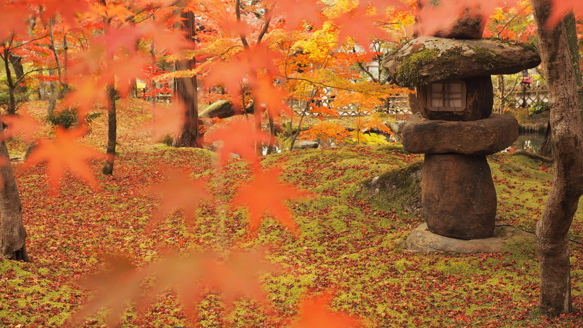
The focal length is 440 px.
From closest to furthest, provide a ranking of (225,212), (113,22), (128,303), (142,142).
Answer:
1. (128,303)
2. (225,212)
3. (113,22)
4. (142,142)

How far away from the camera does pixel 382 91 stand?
7.57m

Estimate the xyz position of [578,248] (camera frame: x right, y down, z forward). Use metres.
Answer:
(3.48, 1.03, 5.27)

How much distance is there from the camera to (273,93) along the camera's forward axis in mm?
1645

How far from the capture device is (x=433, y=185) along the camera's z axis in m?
5.43

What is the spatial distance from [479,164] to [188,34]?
3.76 m

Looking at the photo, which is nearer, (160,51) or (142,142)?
(160,51)

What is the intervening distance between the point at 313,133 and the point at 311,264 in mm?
4931

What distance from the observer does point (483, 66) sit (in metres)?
4.73

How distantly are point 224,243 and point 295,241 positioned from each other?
4.71 meters

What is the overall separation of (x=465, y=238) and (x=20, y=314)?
4.72 metres

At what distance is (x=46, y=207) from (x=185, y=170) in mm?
6838

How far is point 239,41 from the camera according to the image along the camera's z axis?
3527mm

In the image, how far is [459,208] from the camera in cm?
528

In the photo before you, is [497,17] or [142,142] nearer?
[142,142]

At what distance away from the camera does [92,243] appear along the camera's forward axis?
5.43 metres

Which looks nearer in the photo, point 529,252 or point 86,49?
point 86,49

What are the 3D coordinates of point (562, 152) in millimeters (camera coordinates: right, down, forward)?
(2012, -86, 3232)

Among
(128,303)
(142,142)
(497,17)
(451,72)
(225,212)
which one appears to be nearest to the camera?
(128,303)

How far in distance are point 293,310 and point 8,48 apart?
7.40 meters

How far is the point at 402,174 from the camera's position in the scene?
7.16m

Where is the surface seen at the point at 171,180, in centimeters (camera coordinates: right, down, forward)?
(-33, 5, 120)

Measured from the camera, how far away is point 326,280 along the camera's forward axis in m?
4.63
